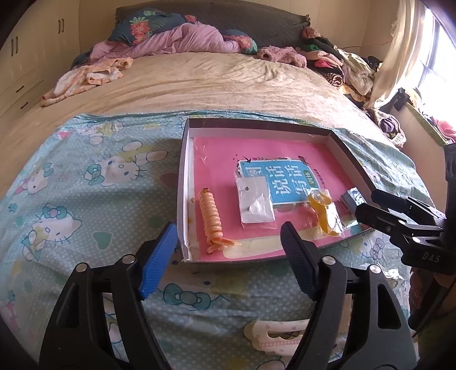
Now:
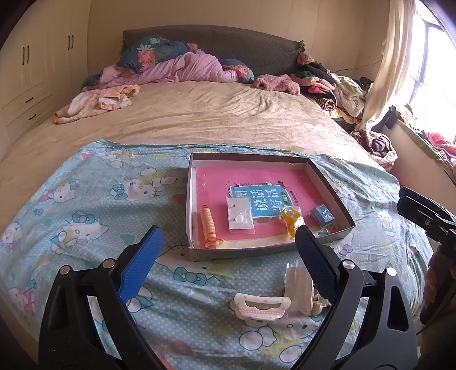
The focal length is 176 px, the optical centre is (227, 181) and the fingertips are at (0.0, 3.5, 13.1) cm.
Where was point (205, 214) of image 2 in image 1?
[207, 202]
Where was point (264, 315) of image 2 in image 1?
[293, 346]
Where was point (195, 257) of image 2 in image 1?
[192, 269]
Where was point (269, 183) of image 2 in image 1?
[288, 158]
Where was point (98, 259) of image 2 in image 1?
[65, 271]
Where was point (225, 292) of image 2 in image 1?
[238, 317]
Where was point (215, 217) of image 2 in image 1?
[220, 206]
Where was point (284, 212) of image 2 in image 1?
[311, 196]
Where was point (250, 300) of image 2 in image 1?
[274, 331]
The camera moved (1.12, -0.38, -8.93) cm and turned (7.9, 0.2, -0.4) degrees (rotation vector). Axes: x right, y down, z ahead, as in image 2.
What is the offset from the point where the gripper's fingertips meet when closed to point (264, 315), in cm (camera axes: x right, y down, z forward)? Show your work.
In image 1: (293, 346)
Lens distortion: too large to triangulate
Depth: about 16.4 cm
Right of the camera: about 4.5 cm
Down from the camera: about 16.3 cm
Offset = (right, down, depth) - fingertips = (4.5, 16.3, 16.4) - (0.0, 3.5, 13.1) = (4.5, 12.8, 3.3) cm
Between the fingers? no
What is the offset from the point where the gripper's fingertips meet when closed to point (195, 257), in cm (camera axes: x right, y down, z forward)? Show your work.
In image 1: (192, 269)
Lens distortion: large, but it mostly cancels out here
Without the rotation = (192, 269) rotated by (-7.9, -0.2, 0.4) degrees = (188, 302)
Shift in y = 302 - 257 = 45 px
Pixels from centre = 302 - 181 = 121 px
Depth = (focal length * move down - pixels from centre * move ahead) / shift = (176 * (-0.38) - 121 * (-8.93)) / 45 = (-66.88 - (-1080.53)) / 45 = 1013.65 / 45 = 22.5 cm
Right of the camera: about -4.5 cm
Down from the camera: about 10.5 cm
Offset = (right, down, depth) - fingertips = (-4.5, 10.5, 22.5) - (0.0, 3.5, 13.1) = (-4.5, 7.0, 9.4) cm
Between the fingers? no
